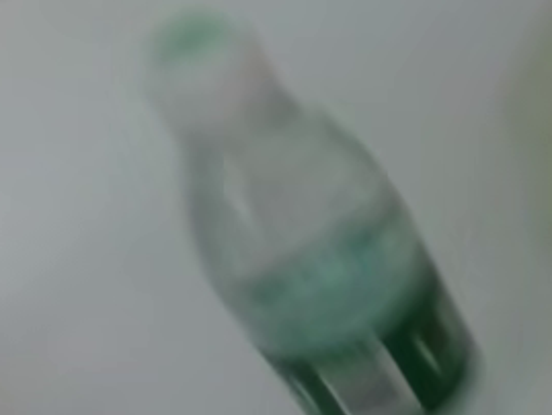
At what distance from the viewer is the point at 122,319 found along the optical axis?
0.547 m

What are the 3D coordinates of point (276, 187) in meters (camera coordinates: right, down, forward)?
(0.000, -0.005, 0.347)

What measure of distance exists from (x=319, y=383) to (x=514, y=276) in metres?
0.126

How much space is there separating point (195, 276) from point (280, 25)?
20.0 cm

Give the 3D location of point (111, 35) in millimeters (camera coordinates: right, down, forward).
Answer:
(-100, -105, 771)

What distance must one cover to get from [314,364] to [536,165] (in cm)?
18.6

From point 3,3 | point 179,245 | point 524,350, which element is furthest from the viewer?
point 3,3

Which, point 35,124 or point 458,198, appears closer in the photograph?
point 458,198

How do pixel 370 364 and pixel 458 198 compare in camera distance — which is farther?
pixel 458 198

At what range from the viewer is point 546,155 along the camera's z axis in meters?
0.509

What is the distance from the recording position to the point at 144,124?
2.201 feet

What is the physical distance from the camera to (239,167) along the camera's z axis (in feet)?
1.140

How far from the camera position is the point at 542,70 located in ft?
1.821

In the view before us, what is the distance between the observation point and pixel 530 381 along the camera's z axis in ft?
1.382

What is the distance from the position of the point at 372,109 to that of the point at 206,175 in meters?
0.248

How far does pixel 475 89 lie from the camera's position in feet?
1.864

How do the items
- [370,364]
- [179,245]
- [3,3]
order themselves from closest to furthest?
[370,364], [179,245], [3,3]

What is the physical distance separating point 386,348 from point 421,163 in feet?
0.637

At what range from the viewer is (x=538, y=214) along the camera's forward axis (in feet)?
1.588

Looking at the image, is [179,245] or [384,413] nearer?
[384,413]

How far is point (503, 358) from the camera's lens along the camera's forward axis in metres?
0.435

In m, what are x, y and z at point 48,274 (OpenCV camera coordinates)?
(-0.107, 0.031, 0.599)
